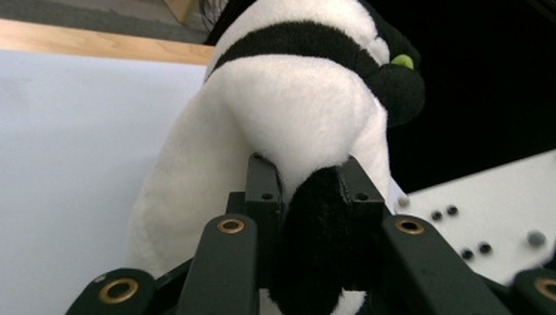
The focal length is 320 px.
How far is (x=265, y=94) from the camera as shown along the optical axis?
8.9 cm

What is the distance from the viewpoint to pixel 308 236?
0.273ft

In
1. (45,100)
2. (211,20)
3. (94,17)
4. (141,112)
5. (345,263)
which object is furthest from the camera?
(211,20)

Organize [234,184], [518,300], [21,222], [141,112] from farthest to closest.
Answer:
1. [141,112]
2. [21,222]
3. [234,184]
4. [518,300]

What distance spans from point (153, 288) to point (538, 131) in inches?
38.93

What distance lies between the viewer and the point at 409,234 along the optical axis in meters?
0.070

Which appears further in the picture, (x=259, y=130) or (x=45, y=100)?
(x=45, y=100)

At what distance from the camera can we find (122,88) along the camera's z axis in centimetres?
32.0

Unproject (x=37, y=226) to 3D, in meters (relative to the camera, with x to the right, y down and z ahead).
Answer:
(-0.153, 0.044, 0.201)

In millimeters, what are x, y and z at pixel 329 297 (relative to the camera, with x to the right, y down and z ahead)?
(13, 36, 83)

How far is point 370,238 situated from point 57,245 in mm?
207

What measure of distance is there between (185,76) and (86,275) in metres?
0.261

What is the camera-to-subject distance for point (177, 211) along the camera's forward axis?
0.125 metres

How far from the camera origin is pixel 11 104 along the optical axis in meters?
0.242

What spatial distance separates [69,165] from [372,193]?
0.788 ft

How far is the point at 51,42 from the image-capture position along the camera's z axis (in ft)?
1.083

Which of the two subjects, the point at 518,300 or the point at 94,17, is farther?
the point at 94,17

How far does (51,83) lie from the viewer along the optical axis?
275 mm

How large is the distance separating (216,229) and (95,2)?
6.081 feet

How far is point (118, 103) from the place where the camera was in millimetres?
305

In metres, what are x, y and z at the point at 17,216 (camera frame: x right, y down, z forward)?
(-0.164, 0.037, 0.198)

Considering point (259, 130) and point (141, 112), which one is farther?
point (141, 112)

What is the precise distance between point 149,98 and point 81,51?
99 mm
